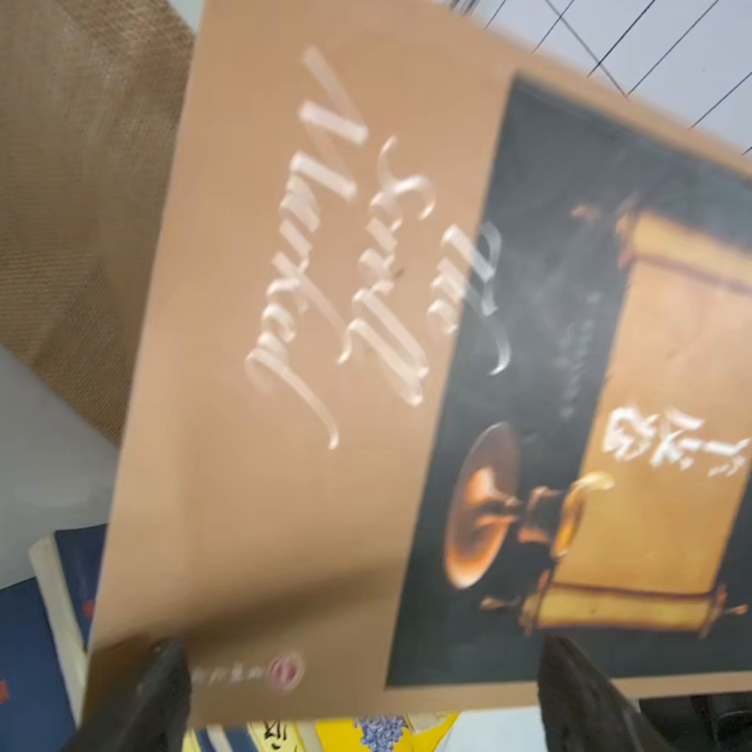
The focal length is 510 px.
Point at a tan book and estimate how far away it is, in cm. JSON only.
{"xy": [515, 332], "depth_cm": 11.3}
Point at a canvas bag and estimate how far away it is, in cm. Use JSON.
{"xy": [54, 38], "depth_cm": 18.4}
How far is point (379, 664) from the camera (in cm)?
11.7
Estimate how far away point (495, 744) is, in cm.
37.5
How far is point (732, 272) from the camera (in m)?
0.13
